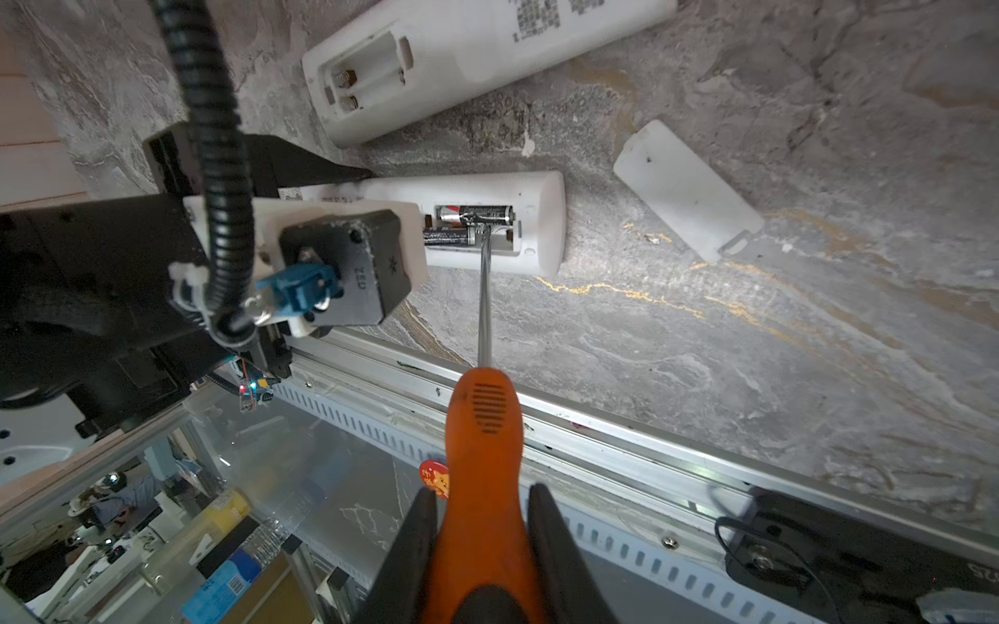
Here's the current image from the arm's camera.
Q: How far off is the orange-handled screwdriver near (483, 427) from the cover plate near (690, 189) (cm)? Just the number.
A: 12.7
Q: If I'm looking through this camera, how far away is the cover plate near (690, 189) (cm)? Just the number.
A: 14.4
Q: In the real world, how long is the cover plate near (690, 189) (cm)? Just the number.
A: 6.2
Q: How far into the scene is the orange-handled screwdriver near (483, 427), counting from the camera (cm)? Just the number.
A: 8.9
